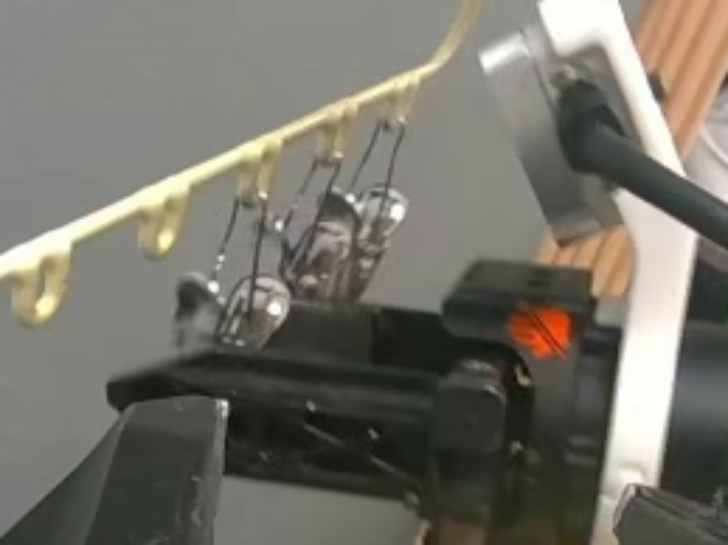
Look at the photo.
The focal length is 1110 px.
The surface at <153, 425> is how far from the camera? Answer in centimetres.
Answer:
Approximately 8.9 centimetres.
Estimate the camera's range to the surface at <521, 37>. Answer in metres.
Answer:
Approximately 0.193 metres.
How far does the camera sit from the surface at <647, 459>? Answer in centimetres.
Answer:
Approximately 20.2 centimetres.
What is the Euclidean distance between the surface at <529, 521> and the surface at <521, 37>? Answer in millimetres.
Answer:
Approximately 87 millimetres.
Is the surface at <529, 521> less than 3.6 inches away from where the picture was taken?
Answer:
No.
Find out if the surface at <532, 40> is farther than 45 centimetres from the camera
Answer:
No.
